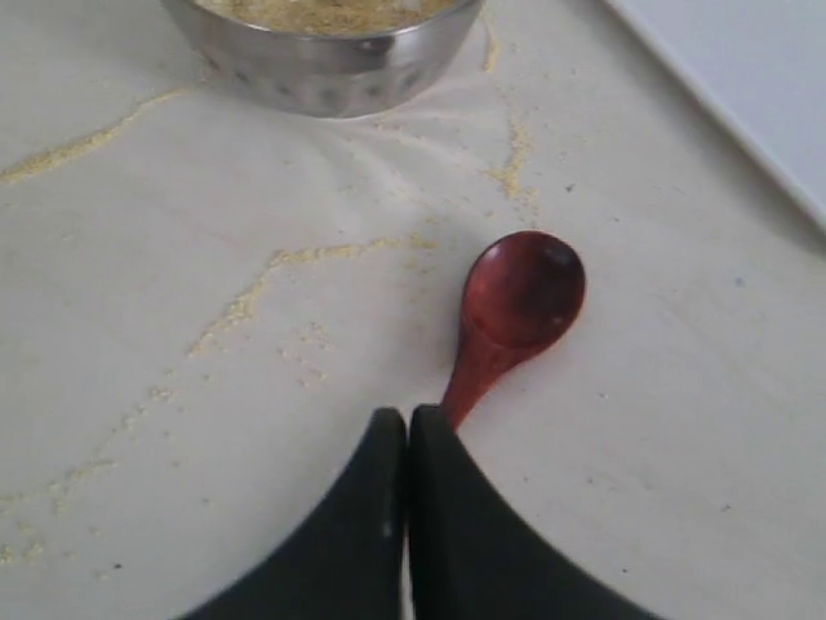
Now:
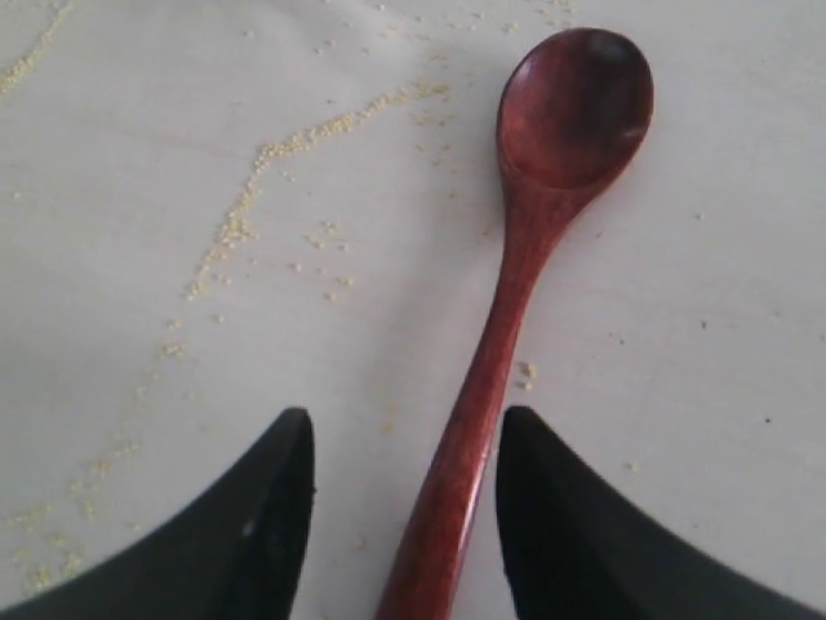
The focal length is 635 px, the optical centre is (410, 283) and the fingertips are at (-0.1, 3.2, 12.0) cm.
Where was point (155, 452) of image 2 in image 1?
[128, 474]
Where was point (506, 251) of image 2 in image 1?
[451, 383]
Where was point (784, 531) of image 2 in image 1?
out of view
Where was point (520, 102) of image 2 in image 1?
[485, 274]
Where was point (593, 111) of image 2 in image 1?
[537, 295]
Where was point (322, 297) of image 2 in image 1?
[297, 382]
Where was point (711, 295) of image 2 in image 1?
[601, 460]
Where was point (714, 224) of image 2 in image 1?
[614, 405]
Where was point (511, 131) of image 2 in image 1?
[474, 293]
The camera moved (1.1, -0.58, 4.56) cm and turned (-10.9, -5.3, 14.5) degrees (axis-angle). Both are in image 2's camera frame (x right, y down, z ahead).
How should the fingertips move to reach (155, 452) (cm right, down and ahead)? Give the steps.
Match in image 1: (128, 474)
Lens distortion: small
Without the rotation = (128, 474) rotated by (10.9, 5.3, -14.5) degrees = (243, 397)
Disparity in x = 243 - 155 = 88 px
Pixels from centre = 243 - 410 = -167 px
Depth = (focal length · move right - pixels from centre · move ahead) / disparity = (635 · 1.1 - (-167) · 4.56) / 88 = (698.5 - (-761.52)) / 88 = 1460.02 / 88 = 16.6 cm
Right of the camera = (x - centre x) · depth / focal length = (155 - 410) · 16.6 / 635 = -6.7 cm
Down from the camera = (y - centre y) · depth / focal length = (452 - 283) · 16.6 / 635 = 4.4 cm
From the fingertips = (right, down, depth) - fingertips = (-6.7, 4.4, 16.6) - (-0.1, 3.2, 12.0) = (-6.6, 1.2, 4.6) cm
Would closing now pinch that exact spot? no
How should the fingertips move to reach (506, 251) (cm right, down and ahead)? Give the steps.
Match in image 1: (451, 383)
Lens distortion: small
Without the rotation = (451, 383) rotated by (10.9, 5.3, -14.5) degrees = (518, 242)
Disparity in x = 518 - 506 = 12 px
Pixels from centre = 518 - 410 = 108 px
Depth = (focal length · move right - pixels from centre · move ahead) / disparity = (635 · 1.1 - 108 · 4.56) / 12 = (698.5 - 492.48) / 12 = 206.02 / 12 = 17.2 cm
Right of the camera = (x - centre x) · depth / focal length = (506 - 410) · 17.2 / 635 = 2.6 cm
Down from the camera = (y - centre y) · depth / focal length = (251 - 283) · 17.2 / 635 = -0.9 cm
From the fingertips = (right, down, depth) - fingertips = (2.6, -0.9, 17.2) - (-0.1, 3.2, 12.0) = (2.7, -4.1, 5.2) cm
Would closing now pinch that exact spot? no
